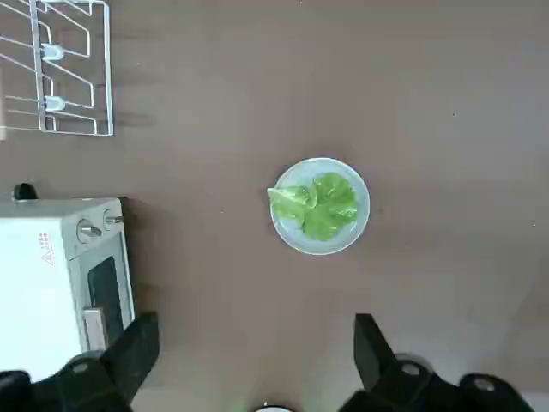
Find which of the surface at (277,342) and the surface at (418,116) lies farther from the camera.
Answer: surface at (277,342)
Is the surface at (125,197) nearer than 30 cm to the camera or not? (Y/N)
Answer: N
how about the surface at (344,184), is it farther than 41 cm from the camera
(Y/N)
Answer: Y
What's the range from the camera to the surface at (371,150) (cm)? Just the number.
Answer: 61.8
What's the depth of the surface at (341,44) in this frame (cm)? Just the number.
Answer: 58.3
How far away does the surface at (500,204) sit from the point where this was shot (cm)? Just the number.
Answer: 63.0
